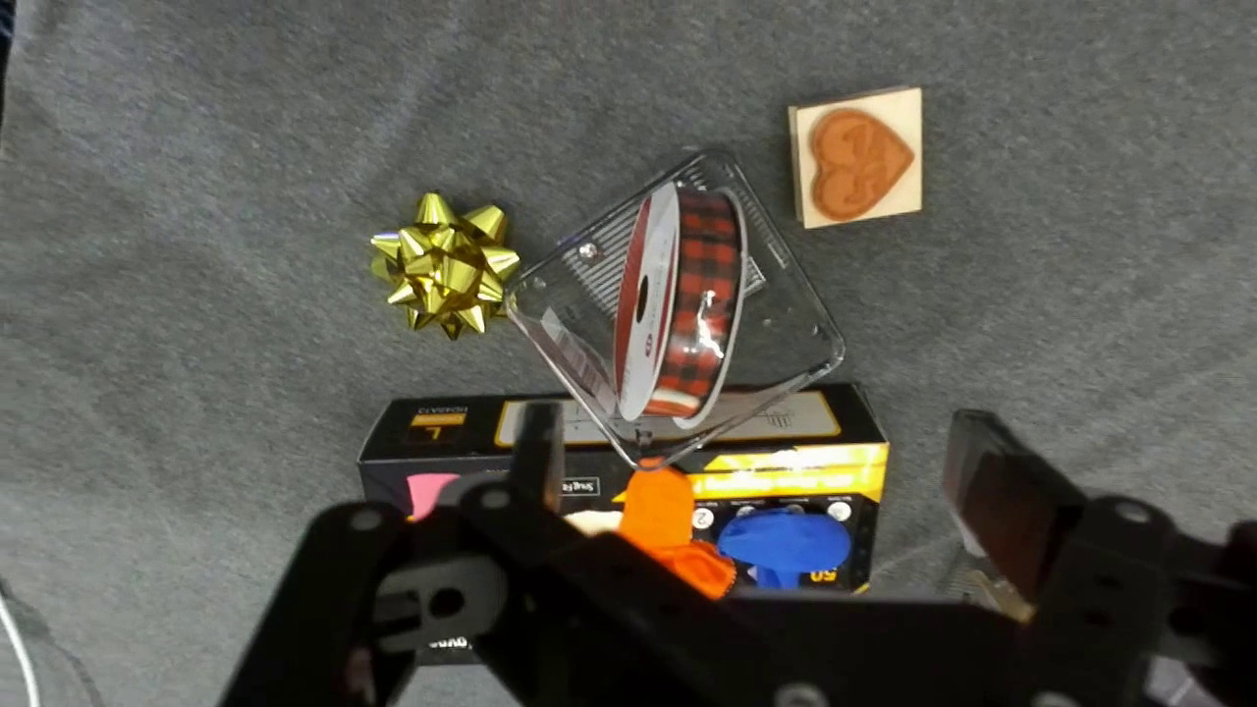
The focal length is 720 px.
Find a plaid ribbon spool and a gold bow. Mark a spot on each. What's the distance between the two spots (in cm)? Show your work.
Plaid ribbon spool: at (674, 322), depth ~ 24.9 cm
Gold bow: at (447, 263), depth ~ 31.9 cm
Difference in the image plane ~ 10.0 cm
Depth difference = 31.9 - 24.9 = 7.0 cm
Total distance = sqrt(difference in the image plane**2 + depth difference**2) = sqrt(10.0**2 + 7.0**2) = 12.2 cm
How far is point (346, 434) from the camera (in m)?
0.386
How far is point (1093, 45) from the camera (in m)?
0.302
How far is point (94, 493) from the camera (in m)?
0.402
